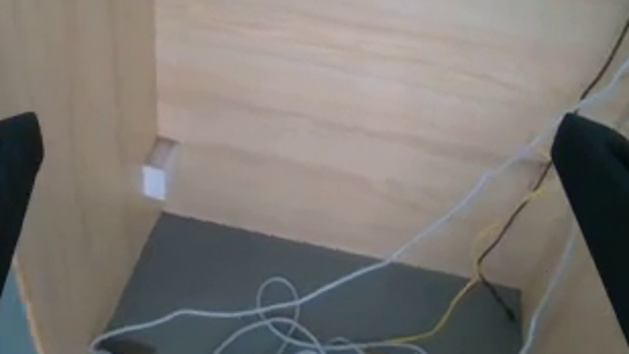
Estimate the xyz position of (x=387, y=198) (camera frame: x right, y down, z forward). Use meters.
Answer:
(0.133, 0.038, 1.260)

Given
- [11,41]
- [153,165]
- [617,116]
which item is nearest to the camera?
[11,41]

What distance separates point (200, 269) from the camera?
129.8 centimetres

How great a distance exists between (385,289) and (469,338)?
17.1cm

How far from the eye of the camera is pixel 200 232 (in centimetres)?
135.5

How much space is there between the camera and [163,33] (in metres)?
1.087

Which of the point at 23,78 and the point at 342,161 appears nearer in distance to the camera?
the point at 23,78

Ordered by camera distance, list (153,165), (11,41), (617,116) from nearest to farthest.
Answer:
(11,41) < (617,116) < (153,165)

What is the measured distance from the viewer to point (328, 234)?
1350mm

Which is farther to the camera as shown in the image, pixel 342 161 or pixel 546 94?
pixel 342 161

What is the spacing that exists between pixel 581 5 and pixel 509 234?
45.0cm

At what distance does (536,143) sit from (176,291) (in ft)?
2.250

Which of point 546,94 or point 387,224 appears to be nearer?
point 546,94

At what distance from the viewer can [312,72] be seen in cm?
109.6

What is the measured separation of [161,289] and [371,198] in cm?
42.8

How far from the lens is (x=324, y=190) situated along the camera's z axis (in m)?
1.273

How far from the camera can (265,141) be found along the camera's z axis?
3.976 ft

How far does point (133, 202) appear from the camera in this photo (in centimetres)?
117.7

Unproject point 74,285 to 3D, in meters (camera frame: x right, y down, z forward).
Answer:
(-0.356, 0.162, 0.981)

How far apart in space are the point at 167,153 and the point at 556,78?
661 mm

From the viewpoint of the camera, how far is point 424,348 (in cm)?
124.1

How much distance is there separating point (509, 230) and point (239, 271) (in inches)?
19.85

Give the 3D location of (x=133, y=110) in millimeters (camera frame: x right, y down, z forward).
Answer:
(-291, -107, 1065)
